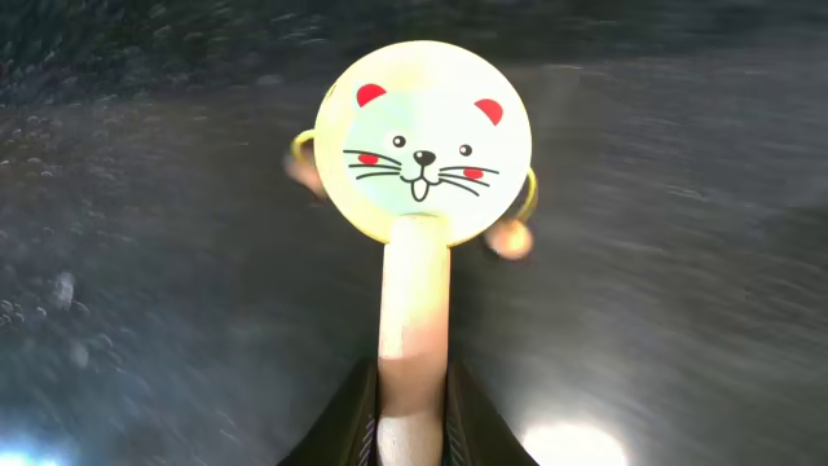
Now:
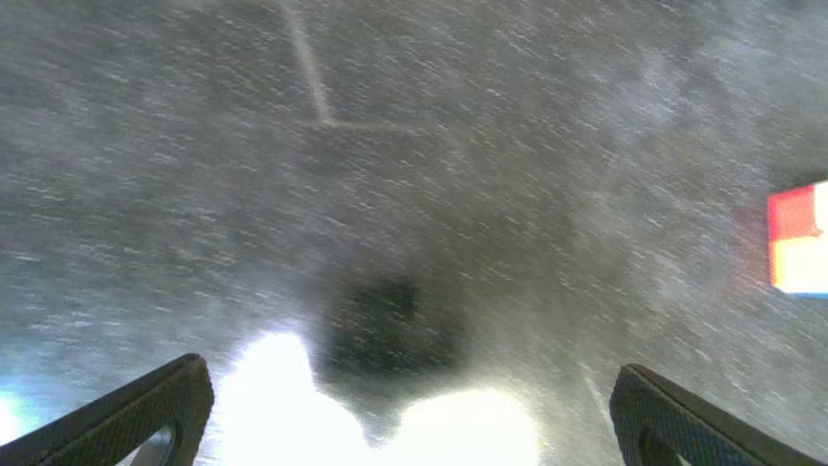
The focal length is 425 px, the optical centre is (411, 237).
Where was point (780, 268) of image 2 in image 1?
out of view
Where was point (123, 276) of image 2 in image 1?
out of view
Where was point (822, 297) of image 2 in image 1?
out of view
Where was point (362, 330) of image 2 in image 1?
out of view
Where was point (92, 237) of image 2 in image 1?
out of view
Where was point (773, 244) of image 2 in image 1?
out of view
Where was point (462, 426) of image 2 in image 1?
out of view
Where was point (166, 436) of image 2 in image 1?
on the gripper
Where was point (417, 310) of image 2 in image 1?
out of view
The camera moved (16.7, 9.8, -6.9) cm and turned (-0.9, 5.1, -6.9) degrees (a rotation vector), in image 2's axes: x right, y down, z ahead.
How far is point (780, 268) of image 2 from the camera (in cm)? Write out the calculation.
Same point in image 1: out of view, so can't triangulate
Depth by eye ≈ 21.6 cm
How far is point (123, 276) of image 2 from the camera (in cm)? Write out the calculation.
Same point in image 1: out of view, so can't triangulate
Depth by eye ≈ 19.9 cm
